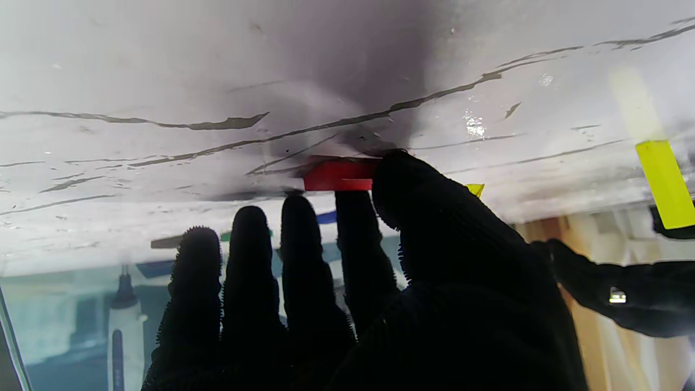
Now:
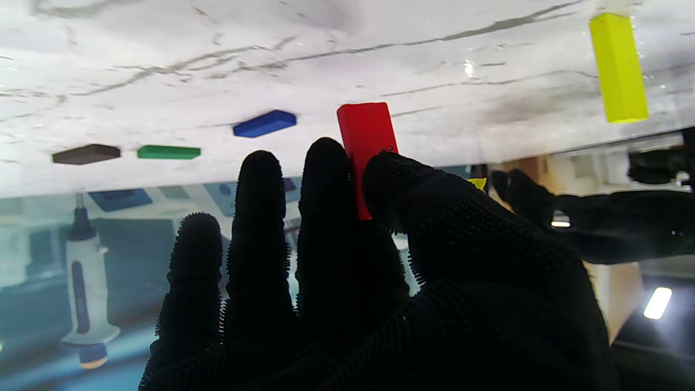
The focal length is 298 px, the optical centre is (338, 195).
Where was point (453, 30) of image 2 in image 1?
[528, 157]
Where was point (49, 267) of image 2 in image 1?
[91, 336]
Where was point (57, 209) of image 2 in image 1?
[103, 276]
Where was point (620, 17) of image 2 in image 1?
[661, 141]
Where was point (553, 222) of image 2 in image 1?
[610, 299]
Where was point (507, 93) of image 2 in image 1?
[552, 182]
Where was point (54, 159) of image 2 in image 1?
[154, 245]
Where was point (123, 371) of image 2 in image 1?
out of view
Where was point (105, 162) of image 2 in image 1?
hidden
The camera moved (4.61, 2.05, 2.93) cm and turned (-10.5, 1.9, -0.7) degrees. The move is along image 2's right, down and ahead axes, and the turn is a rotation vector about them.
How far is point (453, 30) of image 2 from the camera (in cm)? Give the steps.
Same point in image 1: (528, 157)
Lens distortion: small
Corrected for the turn = (528, 157) rotated by (10.5, -1.9, 0.7) degrees = (522, 103)
Shift in y = 103 − 30 = 73 px
Pixels from centre = 103 − 195 = -92 px
Depth = (focal length × move down − pixels from centre × move ahead) / shift = (298 × 2.05 − (-92) × 2.93) / 73 = (610.9 − (-269.56)) / 73 = 880.46 / 73 = 12.1 cm
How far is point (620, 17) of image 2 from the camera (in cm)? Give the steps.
Same point in image 1: (661, 141)
Lens distortion: too large to triangulate
Depth by eye ≈ 12.1 cm
